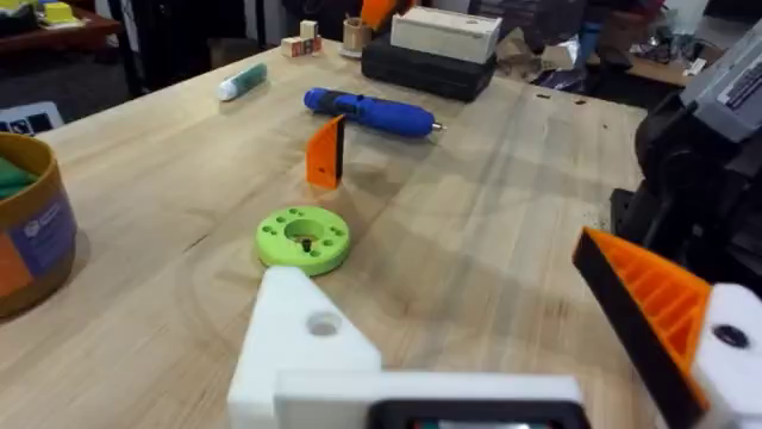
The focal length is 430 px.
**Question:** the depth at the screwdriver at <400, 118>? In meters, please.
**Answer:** 0.625 m

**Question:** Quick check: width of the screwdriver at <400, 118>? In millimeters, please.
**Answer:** 41 mm

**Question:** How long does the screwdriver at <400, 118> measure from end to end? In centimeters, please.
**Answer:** 21.8 cm

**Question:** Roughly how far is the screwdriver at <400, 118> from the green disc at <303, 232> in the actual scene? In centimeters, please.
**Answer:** 27.1 cm

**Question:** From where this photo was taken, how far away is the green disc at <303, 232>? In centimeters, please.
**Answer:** 43.3 cm

